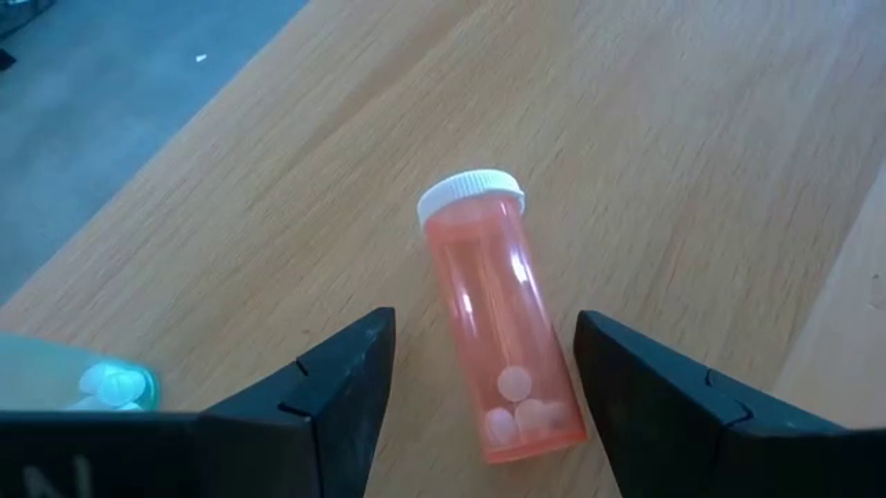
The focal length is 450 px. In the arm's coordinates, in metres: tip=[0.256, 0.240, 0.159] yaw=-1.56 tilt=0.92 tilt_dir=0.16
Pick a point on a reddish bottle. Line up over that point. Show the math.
Reddish bottle: at (501, 336)
Spot straight below the gripper: (488, 331)
Error right in the picture ≈ 0.003 m
Error up in the picture ≈ -0.001 m
Picture right, in the arm's axes = (cos(yaw), sin(yaw)) = (cos(-1.56), sin(-1.56)) = (0.011, -1.000)
Picture up, in the arm's axes = (-sin(yaw), cos(yaw)) = (1.000, 0.011)
Move = error right × picture right + error up × picture up = 0.003 × (0.011, -1.000) + (-0.001) × (1.000, 0.011) = (-0.001, -0.003) m
New position = tip + move = (0.256, 0.240) + (-0.001, -0.003) = (0.255, 0.237) m
Length of the move = √((-0.001)² + (-0.003)²) = 0.003 m
Already lined up (within 0.02 m)? 0.003 < 0.02, so yes
